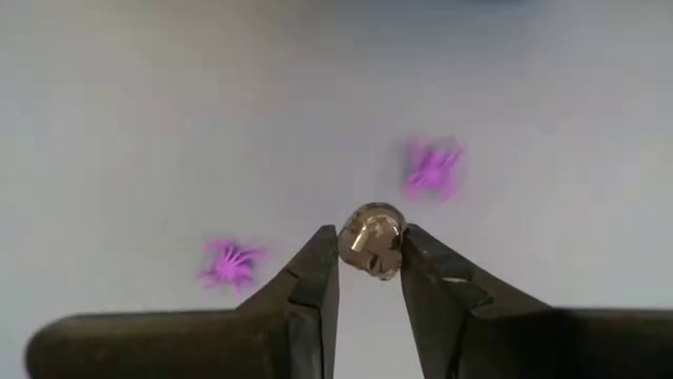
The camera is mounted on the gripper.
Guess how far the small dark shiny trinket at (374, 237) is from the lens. 100 mm
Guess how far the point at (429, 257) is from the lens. 80 mm
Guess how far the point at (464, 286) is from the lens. 66 mm
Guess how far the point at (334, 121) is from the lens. 146 mm
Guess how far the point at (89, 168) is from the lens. 142 mm
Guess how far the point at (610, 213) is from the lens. 166 mm
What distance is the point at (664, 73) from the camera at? 153 mm
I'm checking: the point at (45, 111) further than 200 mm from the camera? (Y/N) N
